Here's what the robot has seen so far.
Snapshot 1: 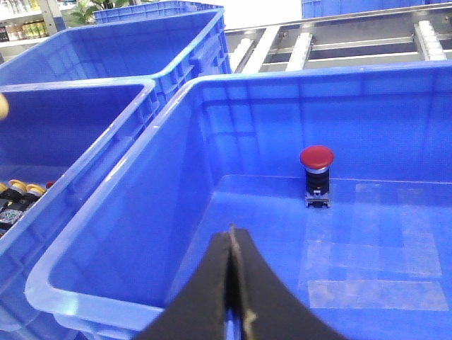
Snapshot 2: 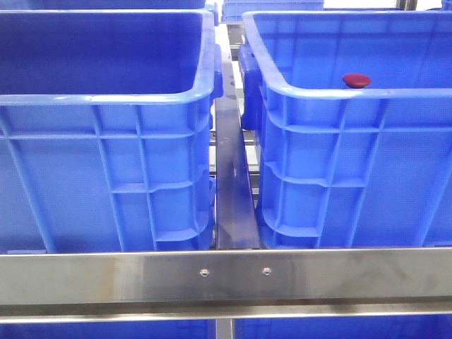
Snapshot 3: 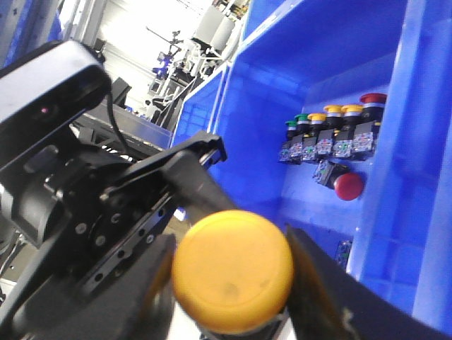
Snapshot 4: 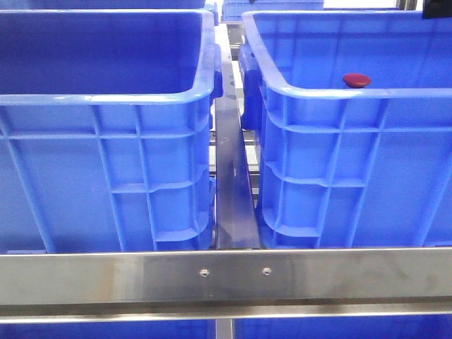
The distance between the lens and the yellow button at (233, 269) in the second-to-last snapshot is 103 millimetres.
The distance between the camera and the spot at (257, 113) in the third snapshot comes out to 642 millimetres.
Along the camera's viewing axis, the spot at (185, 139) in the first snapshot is 432 millimetres out.
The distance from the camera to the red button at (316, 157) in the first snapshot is 417 millimetres.
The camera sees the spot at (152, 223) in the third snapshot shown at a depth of 202 millimetres.
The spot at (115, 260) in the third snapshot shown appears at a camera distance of 187 millimetres.
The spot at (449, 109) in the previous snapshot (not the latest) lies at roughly 227 millimetres from the camera.
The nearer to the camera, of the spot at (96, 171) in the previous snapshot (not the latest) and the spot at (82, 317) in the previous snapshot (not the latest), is the spot at (82, 317) in the previous snapshot (not the latest).
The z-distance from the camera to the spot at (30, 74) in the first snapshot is 756 millimetres.
